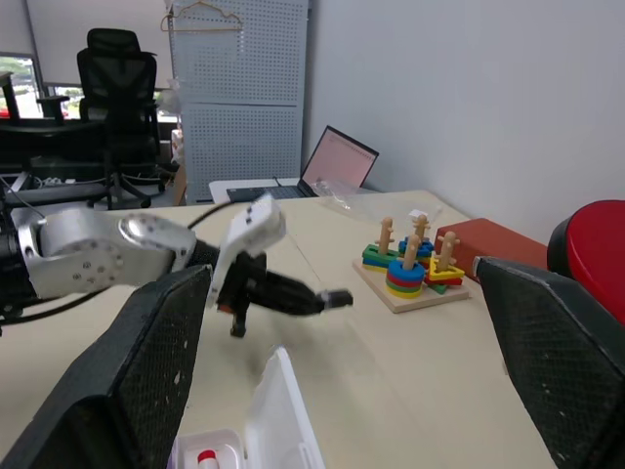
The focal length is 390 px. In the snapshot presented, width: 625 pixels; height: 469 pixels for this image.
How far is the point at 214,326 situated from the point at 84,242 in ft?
0.635

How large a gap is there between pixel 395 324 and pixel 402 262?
8.8 centimetres

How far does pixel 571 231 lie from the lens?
44.0 centimetres

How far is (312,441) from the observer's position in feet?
0.689

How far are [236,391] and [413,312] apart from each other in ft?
0.839

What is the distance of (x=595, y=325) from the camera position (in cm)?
6.5

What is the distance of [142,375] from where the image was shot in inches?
2.54

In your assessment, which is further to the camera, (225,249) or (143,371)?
(225,249)

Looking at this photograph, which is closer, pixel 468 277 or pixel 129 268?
pixel 129 268

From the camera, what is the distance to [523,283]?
80 millimetres

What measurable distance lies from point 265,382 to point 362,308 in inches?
9.45

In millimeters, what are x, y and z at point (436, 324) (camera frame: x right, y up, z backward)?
(161, -113, -488)

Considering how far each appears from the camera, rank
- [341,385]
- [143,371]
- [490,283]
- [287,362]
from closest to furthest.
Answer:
[143,371] < [490,283] < [287,362] < [341,385]

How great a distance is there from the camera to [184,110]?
4.965 ft

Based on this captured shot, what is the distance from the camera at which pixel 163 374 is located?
0.072 meters

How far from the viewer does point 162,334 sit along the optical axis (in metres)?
0.072

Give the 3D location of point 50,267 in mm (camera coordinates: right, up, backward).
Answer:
(-189, -23, -279)

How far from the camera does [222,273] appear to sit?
1.089 feet

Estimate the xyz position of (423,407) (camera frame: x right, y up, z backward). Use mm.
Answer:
(110, -165, -368)

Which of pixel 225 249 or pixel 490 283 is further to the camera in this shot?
pixel 225 249

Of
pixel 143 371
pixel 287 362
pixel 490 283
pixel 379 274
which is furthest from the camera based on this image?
pixel 379 274

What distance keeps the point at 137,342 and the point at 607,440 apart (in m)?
0.079

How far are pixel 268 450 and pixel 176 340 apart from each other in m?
0.227
